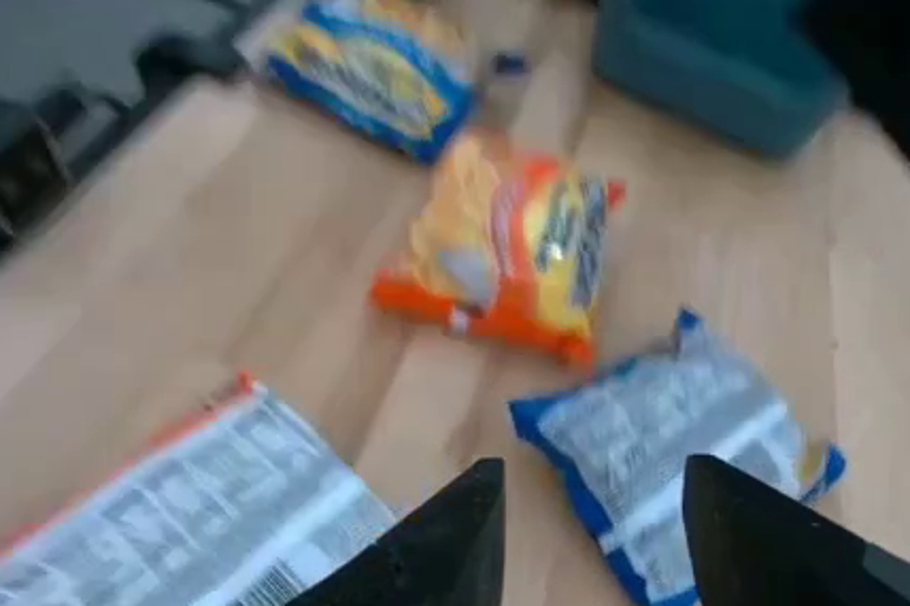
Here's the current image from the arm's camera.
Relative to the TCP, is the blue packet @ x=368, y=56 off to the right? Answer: no
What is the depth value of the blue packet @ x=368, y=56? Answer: about 418 millimetres
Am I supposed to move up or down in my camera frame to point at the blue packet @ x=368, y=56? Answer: up
